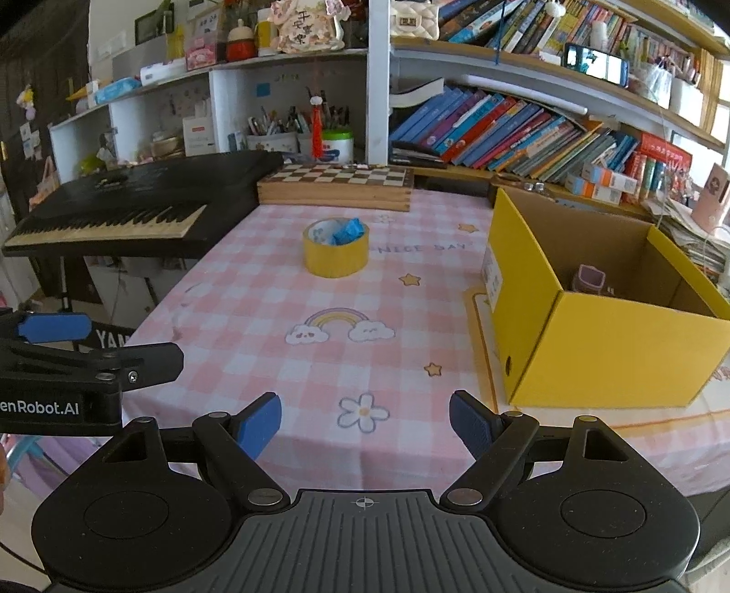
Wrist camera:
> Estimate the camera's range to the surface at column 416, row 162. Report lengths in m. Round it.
0.69m
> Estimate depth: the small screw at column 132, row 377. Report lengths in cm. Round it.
12cm
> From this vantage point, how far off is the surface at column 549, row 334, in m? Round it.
0.21m
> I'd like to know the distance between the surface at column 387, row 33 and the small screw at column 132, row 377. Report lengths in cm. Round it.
70cm
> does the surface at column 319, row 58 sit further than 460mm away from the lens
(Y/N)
Y
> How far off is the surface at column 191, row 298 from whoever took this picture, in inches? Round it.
15in
